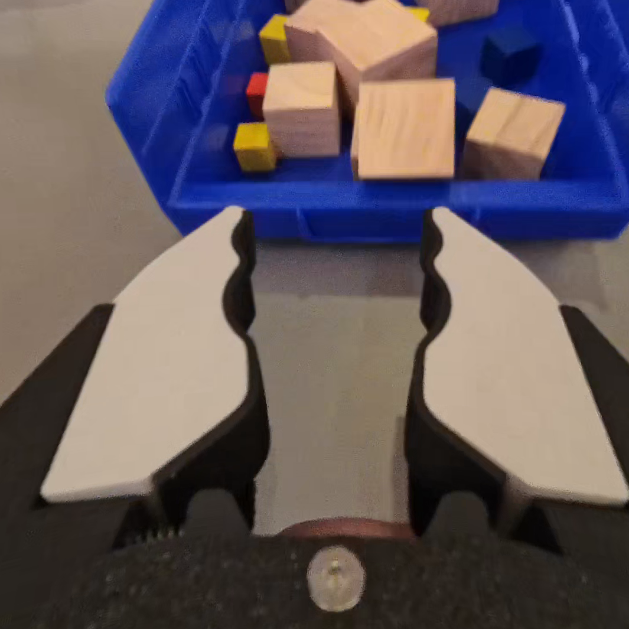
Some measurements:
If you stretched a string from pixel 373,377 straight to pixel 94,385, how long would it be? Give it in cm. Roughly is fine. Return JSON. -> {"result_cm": 15}
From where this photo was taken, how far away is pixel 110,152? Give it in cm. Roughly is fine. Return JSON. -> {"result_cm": 31}
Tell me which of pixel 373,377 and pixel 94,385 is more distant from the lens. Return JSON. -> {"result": "pixel 373,377"}
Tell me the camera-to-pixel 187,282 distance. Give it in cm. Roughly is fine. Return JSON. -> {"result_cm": 10}
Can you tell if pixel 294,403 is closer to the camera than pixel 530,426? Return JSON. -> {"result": false}
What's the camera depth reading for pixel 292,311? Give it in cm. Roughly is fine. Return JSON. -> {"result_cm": 24}
